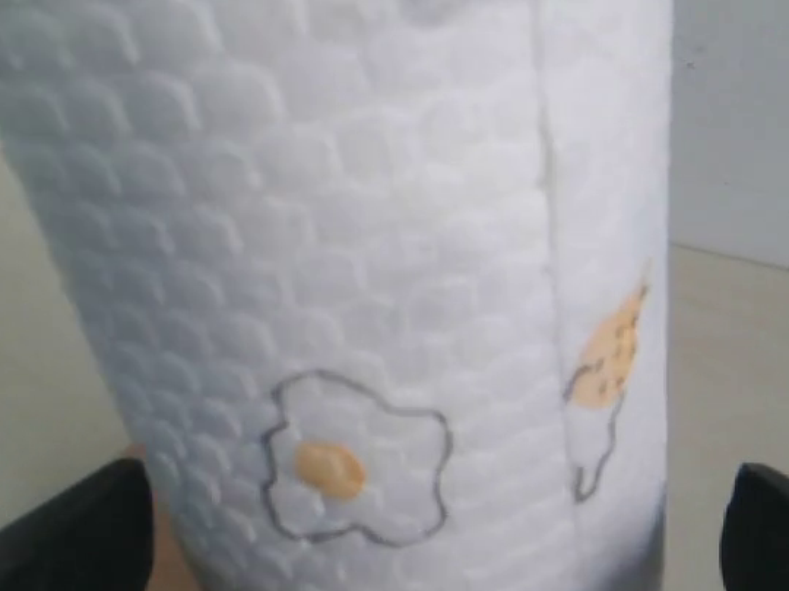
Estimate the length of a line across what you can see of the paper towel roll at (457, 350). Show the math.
Actual size: about 6.8 cm
Edges: (94, 350), (664, 350)
Size in pixels = 664 - 94 = 570 px
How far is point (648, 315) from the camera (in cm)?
8.7
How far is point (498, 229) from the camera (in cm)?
6.5
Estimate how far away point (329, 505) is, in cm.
7.8
